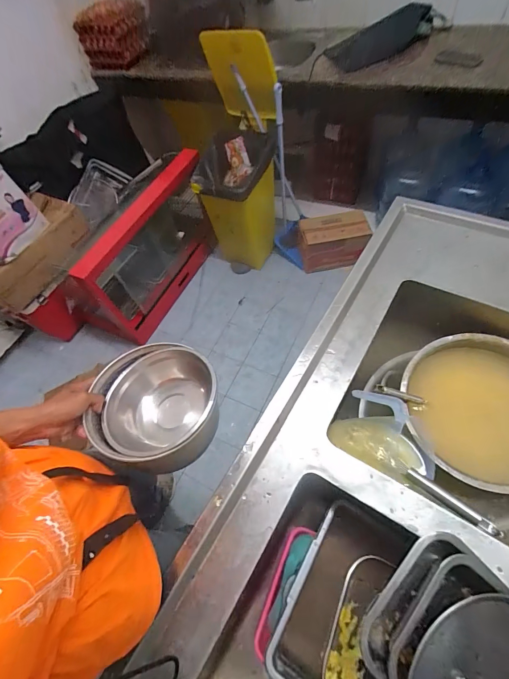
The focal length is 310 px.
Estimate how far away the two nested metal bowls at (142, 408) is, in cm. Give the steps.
Endpoints: (83, 416), (219, 416)
Actual size ≈ 25.7 cm
Apparent size = 219 - 83 = 136 px
Depth = focal length * actual size / apparent size = 310 * 25.7 / 136 = 58.6 cm
